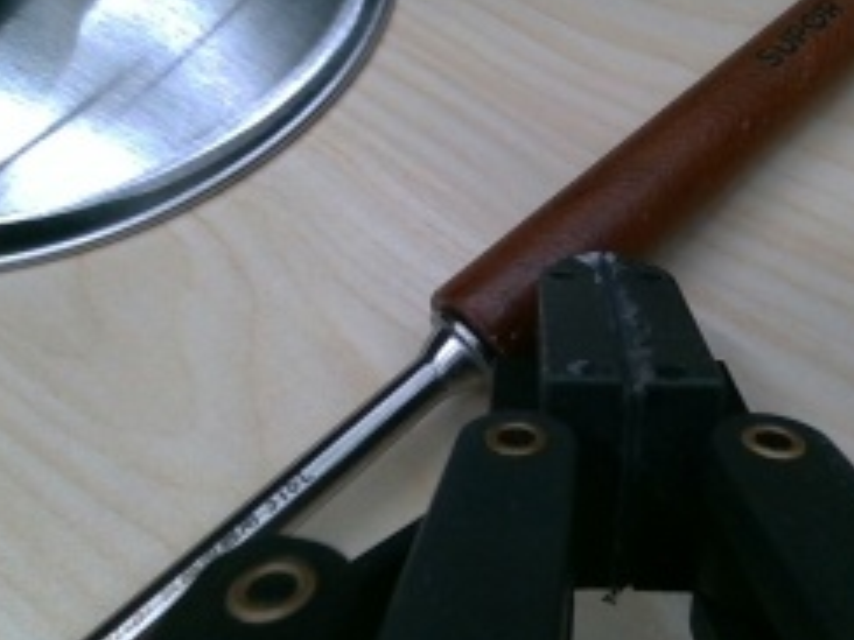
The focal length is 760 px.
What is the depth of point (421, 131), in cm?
14.2
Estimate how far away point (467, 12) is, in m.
0.160
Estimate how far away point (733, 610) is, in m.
0.066
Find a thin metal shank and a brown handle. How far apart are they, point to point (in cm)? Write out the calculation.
Thin metal shank: at (449, 365), depth ≈ 9.1 cm
Brown handle: at (635, 197), depth ≈ 9.7 cm
Gap across the image ≈ 3.1 cm
Depth gap = 9.7 - 9.1 = 0.6 cm
Distance = √(gap across the image² + depth gap²) = √(3.1² + 0.6²) = 3.2 cm
